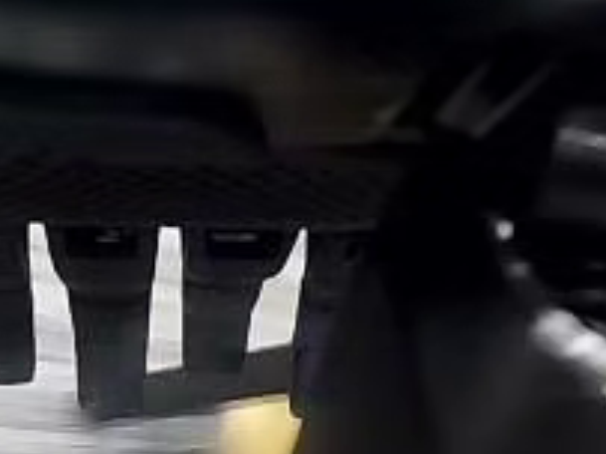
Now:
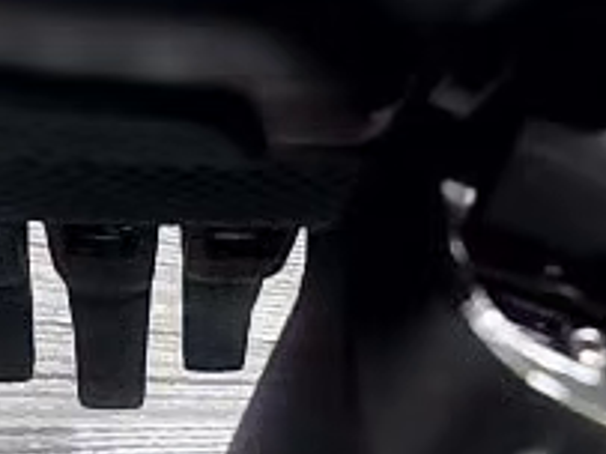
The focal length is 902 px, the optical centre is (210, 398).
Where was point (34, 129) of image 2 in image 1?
on the gripper
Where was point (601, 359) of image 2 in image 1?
on the gripper
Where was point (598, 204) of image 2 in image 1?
on the gripper
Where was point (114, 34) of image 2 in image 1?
on the gripper
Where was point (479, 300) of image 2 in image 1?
on the gripper
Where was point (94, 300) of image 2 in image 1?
on the gripper
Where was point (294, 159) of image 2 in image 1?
on the gripper
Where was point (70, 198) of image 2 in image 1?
on the gripper
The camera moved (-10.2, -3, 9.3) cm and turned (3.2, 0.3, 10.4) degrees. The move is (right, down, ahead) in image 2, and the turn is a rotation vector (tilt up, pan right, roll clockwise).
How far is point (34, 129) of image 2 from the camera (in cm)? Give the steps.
Same point in image 1: it moves with the camera, so can't triangulate
Depth ≈ 6.0 cm
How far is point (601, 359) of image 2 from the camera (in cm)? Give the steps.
Same point in image 1: it moves with the camera, so can't triangulate
Depth ≈ 5.9 cm
